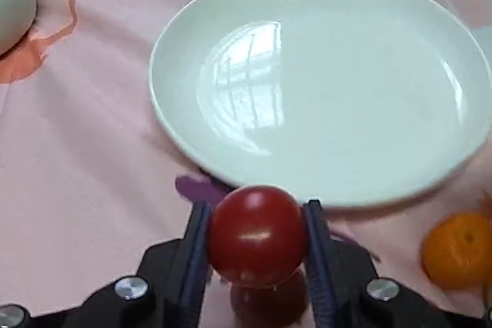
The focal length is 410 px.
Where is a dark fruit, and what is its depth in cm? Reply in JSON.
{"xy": [256, 247], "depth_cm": 10.1}
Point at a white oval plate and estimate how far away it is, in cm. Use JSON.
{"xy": [334, 87], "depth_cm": 30.6}
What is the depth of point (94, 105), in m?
0.301
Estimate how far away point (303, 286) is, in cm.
18.3
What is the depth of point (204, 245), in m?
0.100
